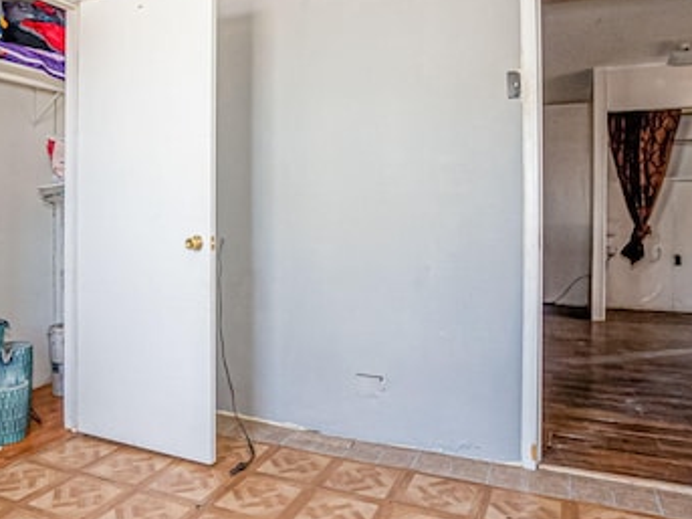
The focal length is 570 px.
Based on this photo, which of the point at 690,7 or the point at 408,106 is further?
the point at 690,7

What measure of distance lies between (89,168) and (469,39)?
1.79 metres

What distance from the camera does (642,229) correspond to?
6.12m

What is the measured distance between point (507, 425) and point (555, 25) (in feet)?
9.85

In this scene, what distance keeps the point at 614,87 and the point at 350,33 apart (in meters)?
4.19

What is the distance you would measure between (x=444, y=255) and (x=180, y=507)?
143 centimetres

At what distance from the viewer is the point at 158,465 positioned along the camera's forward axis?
245 cm

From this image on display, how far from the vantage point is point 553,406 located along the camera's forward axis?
3308 mm

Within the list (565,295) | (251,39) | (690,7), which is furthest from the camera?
(565,295)

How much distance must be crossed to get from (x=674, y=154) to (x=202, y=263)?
5.54m

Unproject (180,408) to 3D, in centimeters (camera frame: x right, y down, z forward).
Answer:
(-70, 62, 245)

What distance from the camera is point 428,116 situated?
8.15ft

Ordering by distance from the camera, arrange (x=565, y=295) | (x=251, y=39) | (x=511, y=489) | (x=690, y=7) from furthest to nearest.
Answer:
1. (x=565, y=295)
2. (x=690, y=7)
3. (x=251, y=39)
4. (x=511, y=489)

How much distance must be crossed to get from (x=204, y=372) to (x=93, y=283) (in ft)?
2.36

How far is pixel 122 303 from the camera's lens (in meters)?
2.54

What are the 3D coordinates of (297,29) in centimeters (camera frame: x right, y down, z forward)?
(-24, -111, 266)

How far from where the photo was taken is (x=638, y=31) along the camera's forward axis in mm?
4259

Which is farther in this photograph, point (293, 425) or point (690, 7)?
point (690, 7)

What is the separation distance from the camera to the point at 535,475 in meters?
2.44

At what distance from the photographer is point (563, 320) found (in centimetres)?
589

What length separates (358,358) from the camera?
8.91 feet

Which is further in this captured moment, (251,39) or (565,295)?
(565,295)

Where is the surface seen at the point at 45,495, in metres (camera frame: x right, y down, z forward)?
(-1.13, 0.87, 2.16)
